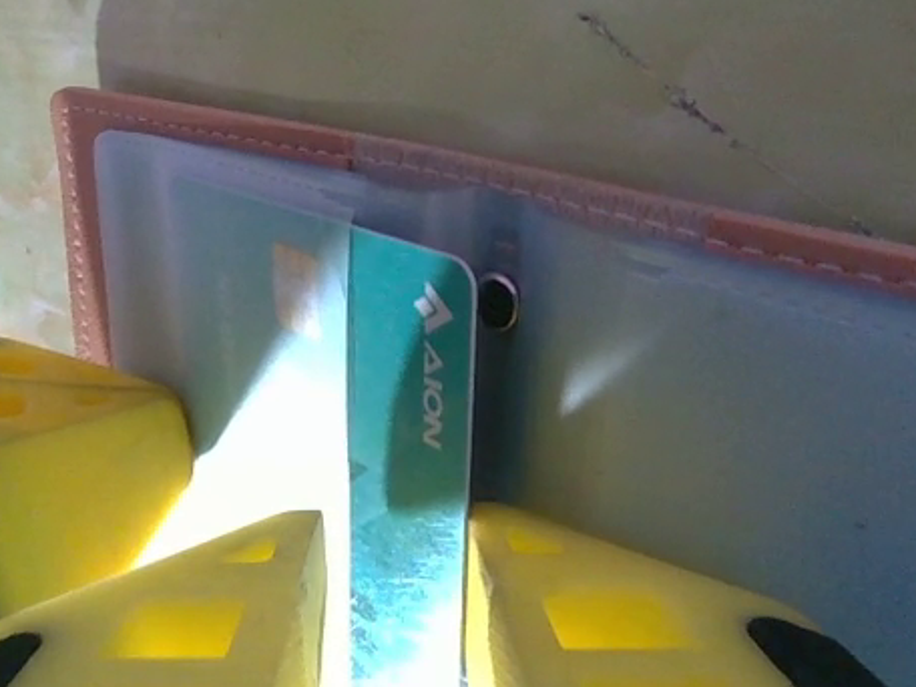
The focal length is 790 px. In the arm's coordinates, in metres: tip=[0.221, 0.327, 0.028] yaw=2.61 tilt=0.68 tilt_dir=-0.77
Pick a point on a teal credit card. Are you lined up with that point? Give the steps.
Teal credit card: pixel (422, 360)
Spot straight below the gripper: (415, 524)
Gap right in the picture: about 0.001 m
Gap up in the picture: about 0.022 m
Picture right, in the arm's axes = (cos(yaw), sin(yaw)) = (cos(2.61), sin(2.61)) = (-0.862, 0.507)
Picture up, in the arm's axes = (-sin(yaw), cos(yaw)) = (-0.507, -0.862)
Move = gap right * picture right + gap up * picture up = 0.001 * (-0.862, 0.507) + 0.022 * (-0.507, -0.862) = (-0.012, -0.018) m
Goal = tip + move = (0.221, 0.327) + (-0.012, -0.018) = (0.209, 0.309) m
Distance to move = sqrt((-0.012)^2 + (-0.018)^2) = 0.022 m
Lined up (within 0.02 m)? 0.022 >= 0.02, so no
